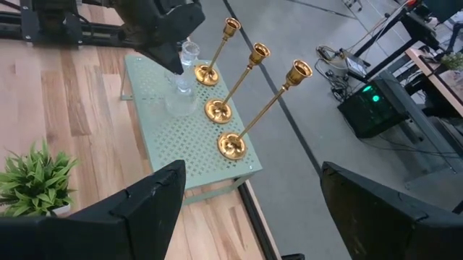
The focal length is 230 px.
[request] distance camera the gold candlestick at (230,141)
Report lengths in centimeters.
[reply] 50.5
[request] What's the sideways correction so the jaws line up with the gold candlestick at (230,141)? Report lengths in centimeters. Count right as positive.
[reply] -1.3
